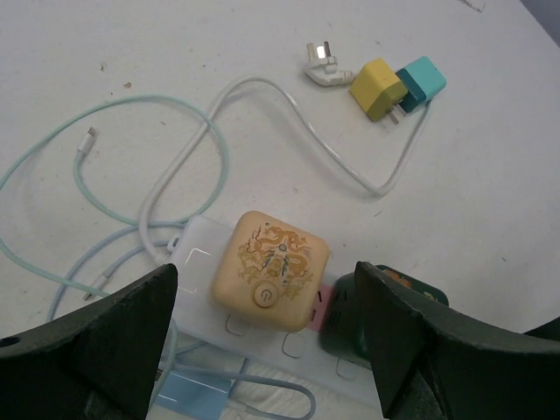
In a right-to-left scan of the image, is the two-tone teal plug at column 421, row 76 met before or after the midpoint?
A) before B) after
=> A)
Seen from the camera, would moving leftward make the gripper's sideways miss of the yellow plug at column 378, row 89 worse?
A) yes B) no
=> A)
